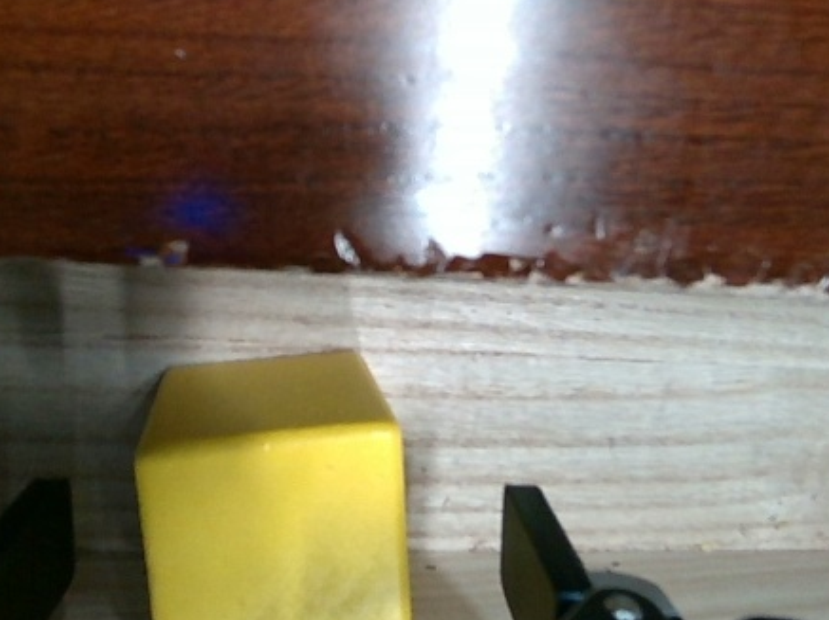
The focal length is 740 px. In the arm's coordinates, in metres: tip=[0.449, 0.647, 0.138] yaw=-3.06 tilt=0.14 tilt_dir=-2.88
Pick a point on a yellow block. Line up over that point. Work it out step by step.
Yellow block: pixel (276, 514)
Going straight down, the gripper lands at: (294, 503)
Offset right in the picture ~ -0.005 m
Offset up in the picture ~ 0.011 m
Picture right, in the arm's axes = (cos(yaw), sin(yaw)) = (cos(-3.06), sin(-3.06)) = (-0.997, -0.082)
Picture up, in the arm's axes = (-sin(yaw), cos(yaw)) = (0.082, -0.997)
Move = offset right * picture right + offset up * picture up = -0.005 * (-0.997, -0.082) + 0.011 * (0.082, -0.997) = (0.006, -0.011) m
Target = tip + move = (0.449, 0.647) + (0.006, -0.011) = (0.455, 0.636) m
Distance to move = sqrt(0.006**2 + (-0.011)**2) = 0.013 m
Lined up to begin with (within 0.02 m)? 0.013 < 0.02, so yes
